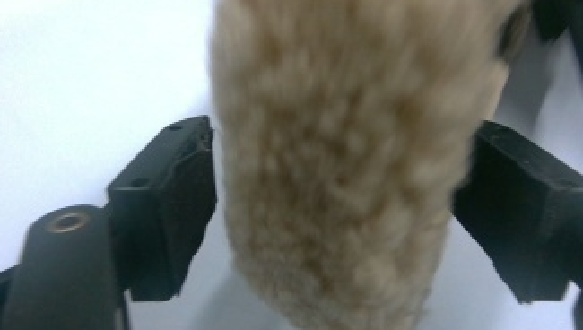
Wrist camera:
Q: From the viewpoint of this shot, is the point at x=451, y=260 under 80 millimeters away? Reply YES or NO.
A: NO.
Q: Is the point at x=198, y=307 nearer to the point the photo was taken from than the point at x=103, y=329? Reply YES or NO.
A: NO.
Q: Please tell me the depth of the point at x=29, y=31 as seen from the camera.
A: That's 177 millimeters.
